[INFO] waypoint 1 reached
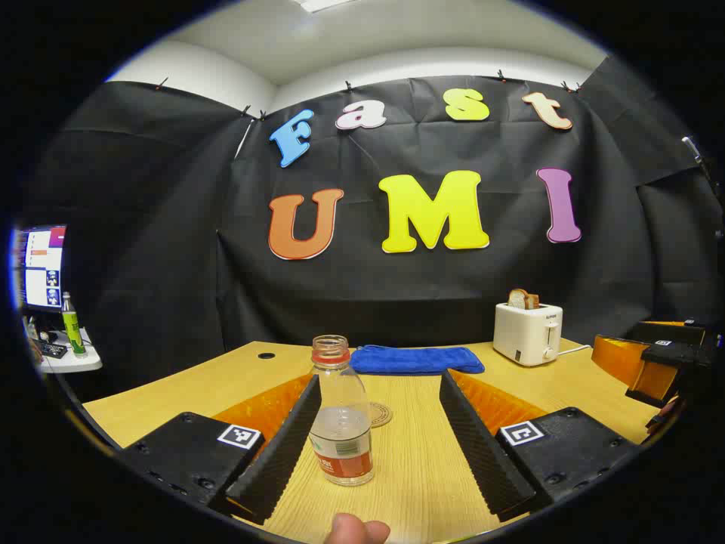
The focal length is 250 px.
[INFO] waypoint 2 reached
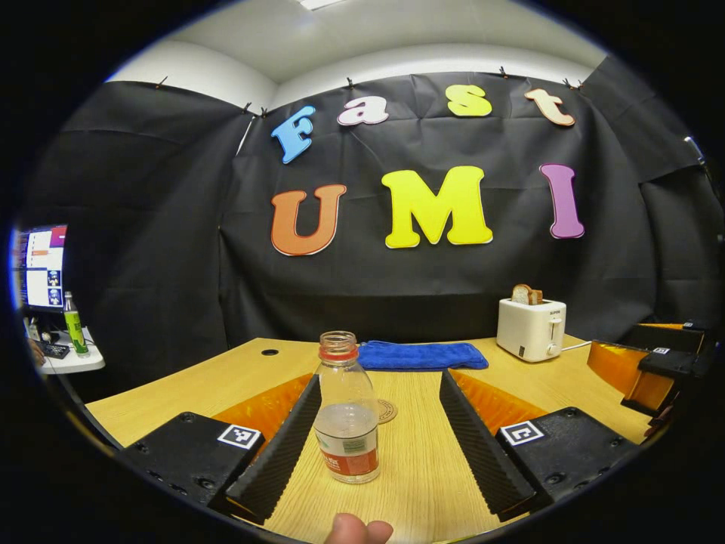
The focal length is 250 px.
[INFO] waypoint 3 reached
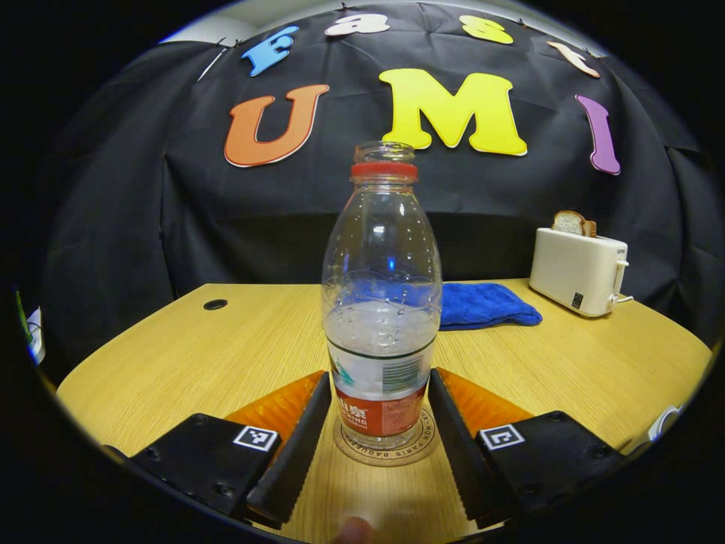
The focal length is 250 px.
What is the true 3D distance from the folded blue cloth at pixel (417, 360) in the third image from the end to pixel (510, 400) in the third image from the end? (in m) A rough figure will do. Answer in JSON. {"answer_m": 0.48}
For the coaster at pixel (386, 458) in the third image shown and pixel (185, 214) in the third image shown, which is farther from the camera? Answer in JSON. {"answer": "pixel (185, 214) in the third image shown"}
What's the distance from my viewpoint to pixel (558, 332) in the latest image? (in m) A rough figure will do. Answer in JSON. {"answer_m": 0.26}
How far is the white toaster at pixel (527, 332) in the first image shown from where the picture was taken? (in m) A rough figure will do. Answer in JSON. {"answer_m": 0.43}
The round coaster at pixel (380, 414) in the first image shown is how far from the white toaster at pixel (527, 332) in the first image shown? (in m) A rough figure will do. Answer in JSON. {"answer_m": 0.37}
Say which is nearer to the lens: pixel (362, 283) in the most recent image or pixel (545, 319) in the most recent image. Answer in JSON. {"answer": "pixel (362, 283) in the most recent image"}
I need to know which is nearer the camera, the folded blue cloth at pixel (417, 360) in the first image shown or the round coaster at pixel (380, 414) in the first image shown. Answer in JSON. {"answer": "round coaster"}
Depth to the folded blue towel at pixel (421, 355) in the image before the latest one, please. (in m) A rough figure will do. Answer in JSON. {"answer_m": 0.54}
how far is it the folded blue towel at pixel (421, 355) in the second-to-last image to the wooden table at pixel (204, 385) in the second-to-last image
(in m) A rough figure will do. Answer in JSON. {"answer_m": 0.51}
